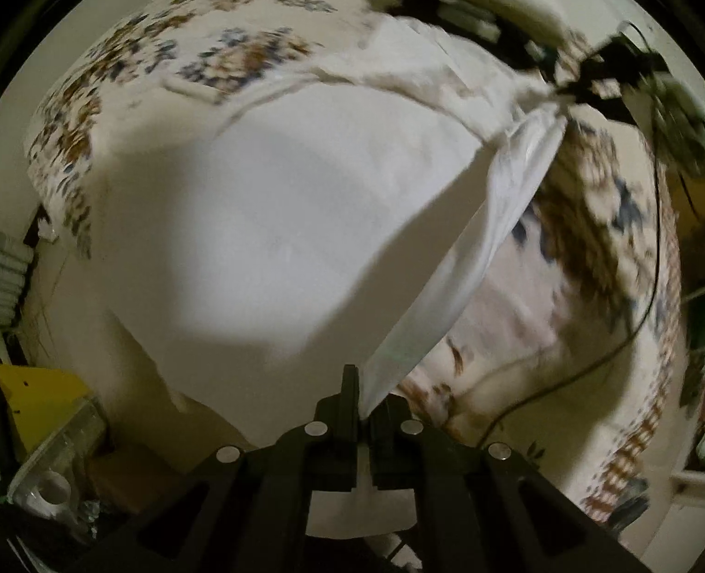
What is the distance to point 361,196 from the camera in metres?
0.224

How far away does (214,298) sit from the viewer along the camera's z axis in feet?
0.696

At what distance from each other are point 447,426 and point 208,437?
0.703 ft

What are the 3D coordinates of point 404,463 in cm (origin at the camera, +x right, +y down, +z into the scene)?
(1.5, 5.0, 6.8)

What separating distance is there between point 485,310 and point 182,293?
0.253 m

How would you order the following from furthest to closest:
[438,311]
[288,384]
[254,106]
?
1. [254,106]
2. [288,384]
3. [438,311]

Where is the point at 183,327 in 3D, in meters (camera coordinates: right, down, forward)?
(-0.144, 0.034, 0.207)

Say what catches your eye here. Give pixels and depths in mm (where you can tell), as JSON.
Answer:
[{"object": "black cable", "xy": [658, 246]}, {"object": "floral bedspread", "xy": [601, 243]}, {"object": "white garment", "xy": [287, 206], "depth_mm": 223}]

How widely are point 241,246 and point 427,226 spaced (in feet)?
0.501

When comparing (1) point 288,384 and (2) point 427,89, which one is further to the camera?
(2) point 427,89

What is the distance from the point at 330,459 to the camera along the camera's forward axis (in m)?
0.070

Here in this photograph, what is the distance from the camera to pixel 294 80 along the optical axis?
259 mm

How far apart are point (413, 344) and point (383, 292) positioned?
100 mm

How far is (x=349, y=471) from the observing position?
66 millimetres

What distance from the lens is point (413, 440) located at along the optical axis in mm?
72

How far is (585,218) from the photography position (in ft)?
0.777

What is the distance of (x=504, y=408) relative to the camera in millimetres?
198

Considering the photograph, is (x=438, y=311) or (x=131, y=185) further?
(x=131, y=185)
